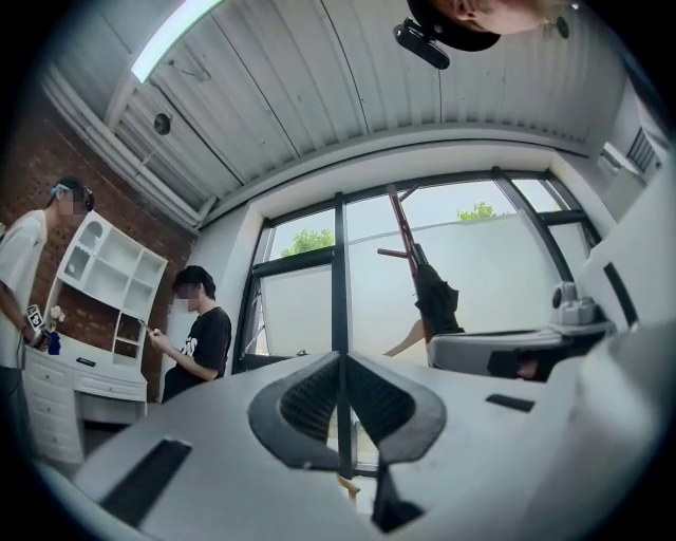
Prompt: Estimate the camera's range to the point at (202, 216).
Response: Looks like 1.558 m.

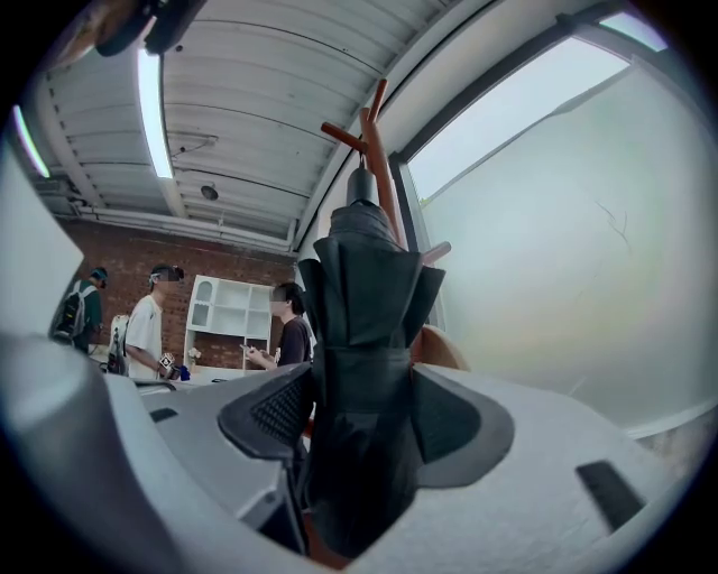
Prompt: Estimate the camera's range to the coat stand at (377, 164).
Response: Looks like 0.205 m.

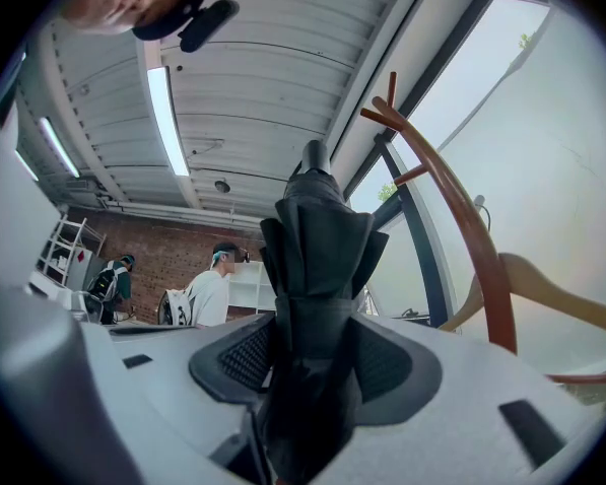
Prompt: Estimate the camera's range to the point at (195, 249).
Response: Looks like 2.260 m.

